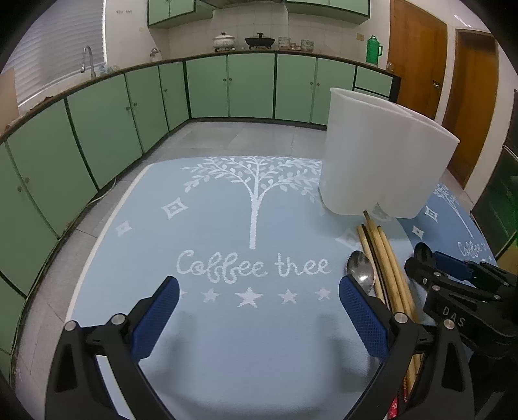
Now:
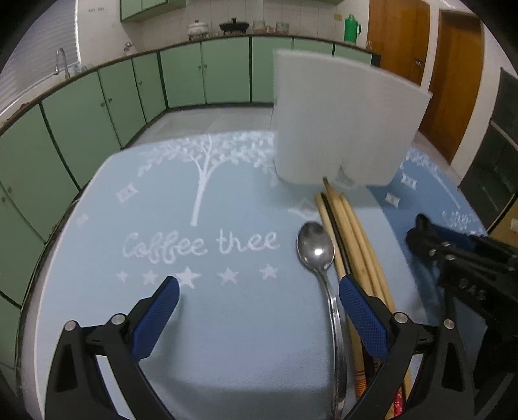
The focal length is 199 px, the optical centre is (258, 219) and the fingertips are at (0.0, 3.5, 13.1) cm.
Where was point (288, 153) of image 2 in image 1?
[336, 187]
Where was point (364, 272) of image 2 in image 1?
[398, 295]
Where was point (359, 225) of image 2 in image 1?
[393, 255]
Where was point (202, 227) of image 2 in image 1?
[260, 250]
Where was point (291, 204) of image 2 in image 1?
[338, 233]
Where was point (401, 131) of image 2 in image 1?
[431, 172]
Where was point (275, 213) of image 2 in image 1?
[324, 241]
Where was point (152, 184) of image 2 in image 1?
[202, 201]
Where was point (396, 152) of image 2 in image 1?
[425, 191]
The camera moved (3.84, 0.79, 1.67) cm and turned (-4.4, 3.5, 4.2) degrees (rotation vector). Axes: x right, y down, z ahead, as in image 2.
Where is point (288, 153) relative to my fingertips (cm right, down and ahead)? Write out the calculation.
Match in image 1: (336, 187)
Lens distortion: too large to triangulate
Depth ≈ 16.9 cm
Right of the camera ≈ 2.7 cm
Down from the camera ≈ -5.9 cm
Offset = (right, down, depth) - fingertips = (2.7, -5.9, 16.9) - (0.0, 3.5, 13.1) = (2.7, -9.4, 3.8) cm
Is that point where the fingertips would close? no
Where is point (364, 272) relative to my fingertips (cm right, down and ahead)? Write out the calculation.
Match in image 1: (398, 295)
Lens distortion: too large to triangulate
Depth ≈ 12.1 cm
Right of the camera ≈ 7.4 cm
Down from the camera ≈ 3.7 cm
Offset = (right, down, depth) - fingertips = (7.4, 3.7, 12.1) - (0.0, 3.5, 13.1) = (7.4, 0.2, -1.0) cm
Is that point where the fingertips would close? no
